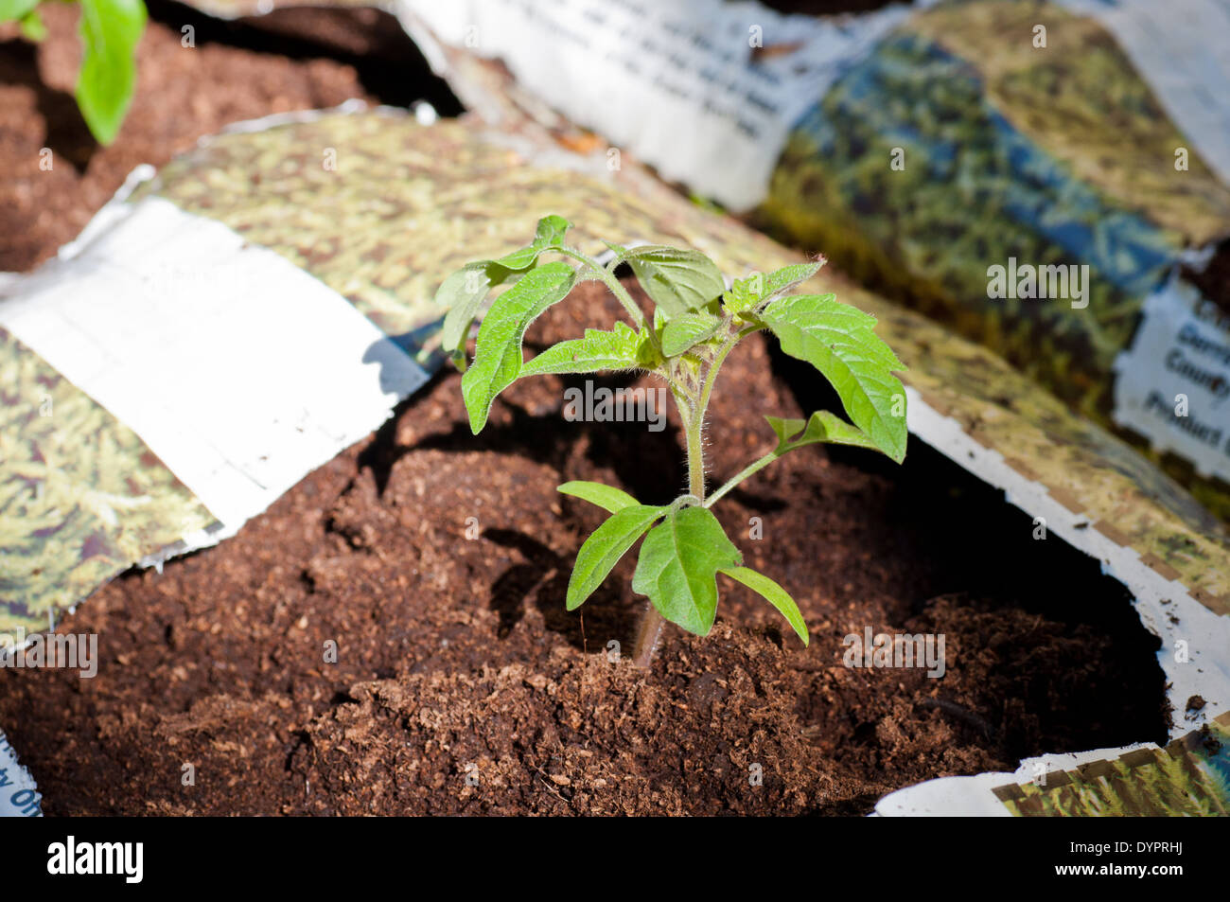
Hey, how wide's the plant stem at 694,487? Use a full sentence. The real width of the plant stem at 694,487 is roughly 4 mm.
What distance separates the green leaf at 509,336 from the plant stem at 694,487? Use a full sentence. The green leaf at 509,336 and the plant stem at 694,487 sit about 59 mm from each other.
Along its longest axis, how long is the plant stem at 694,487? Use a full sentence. The estimated length of the plant stem at 694,487 is 74 mm.
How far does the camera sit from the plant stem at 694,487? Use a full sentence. The distance between the camera and the plant stem at 694,487 comes out to 330 mm.
